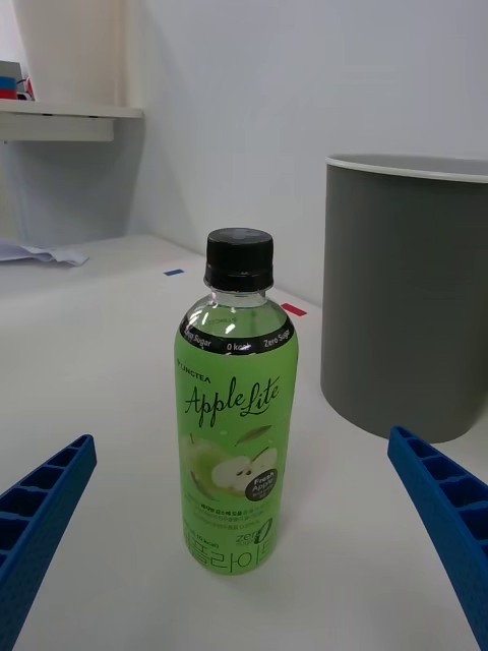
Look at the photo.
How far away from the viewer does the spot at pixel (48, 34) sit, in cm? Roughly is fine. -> 72
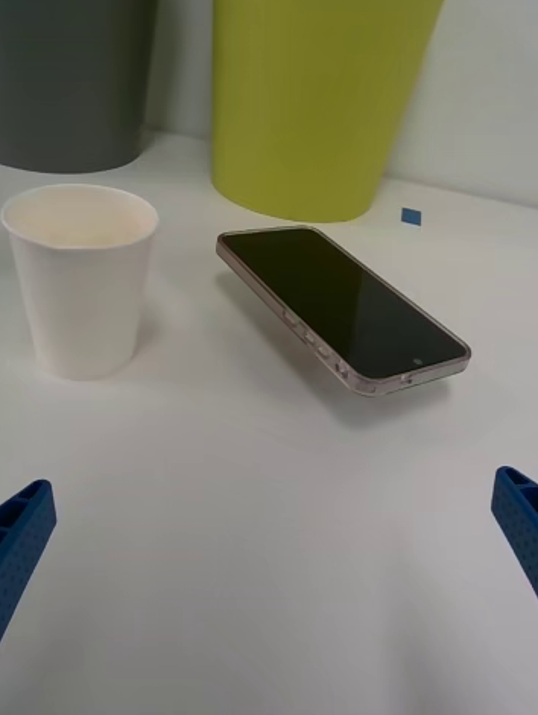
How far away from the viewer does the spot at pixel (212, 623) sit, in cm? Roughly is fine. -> 22
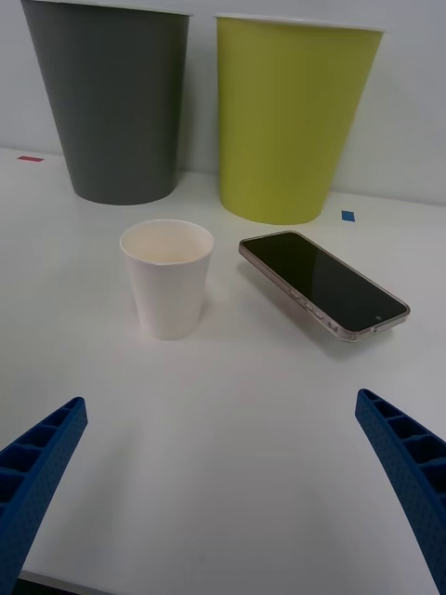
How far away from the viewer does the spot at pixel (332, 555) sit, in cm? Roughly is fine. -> 19
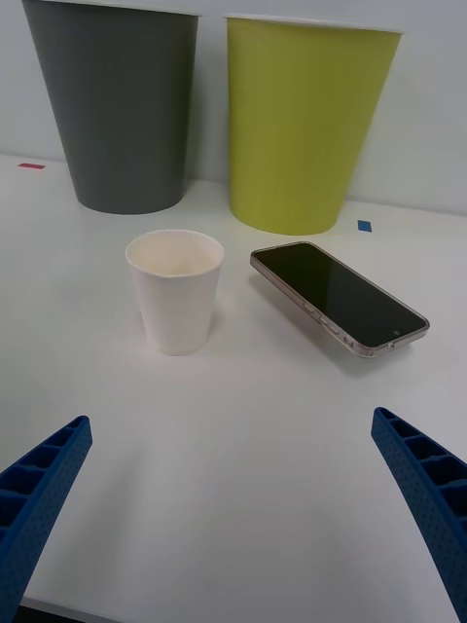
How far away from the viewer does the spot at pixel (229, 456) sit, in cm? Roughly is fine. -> 24
